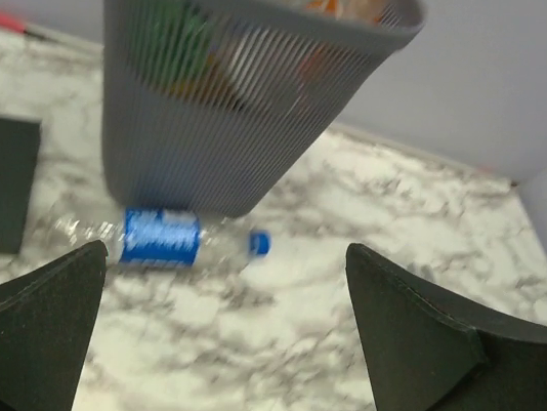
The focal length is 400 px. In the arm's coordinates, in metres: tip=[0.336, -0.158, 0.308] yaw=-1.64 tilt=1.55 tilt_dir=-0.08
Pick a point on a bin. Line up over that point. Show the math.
Bin: at (210, 125)
Going straight down, the gripper lands at: (113, 406)
Error right in the image ≈ 0.018 m
Error up in the image ≈ 0.183 m
Image right, in the arm's axes = (cos(yaw), sin(yaw)) = (cos(-1.64), sin(-1.64)) = (-0.069, -0.998)
Image up, in the arm's axes = (-sin(yaw), cos(yaw)) = (0.998, -0.069)
Move = error right · image right + error up · image up = 0.018 · (-0.069, -0.998) + 0.183 · (0.998, -0.069) = (0.181, -0.031) m
Goal = tip + move = (0.336, -0.158) + (0.181, -0.031) = (0.517, -0.189) m
Length of the move = √(0.181² + (-0.031)²) = 0.184 m
Lined up to begin with (within 0.02 m)? 0.184 ≥ 0.02, so no
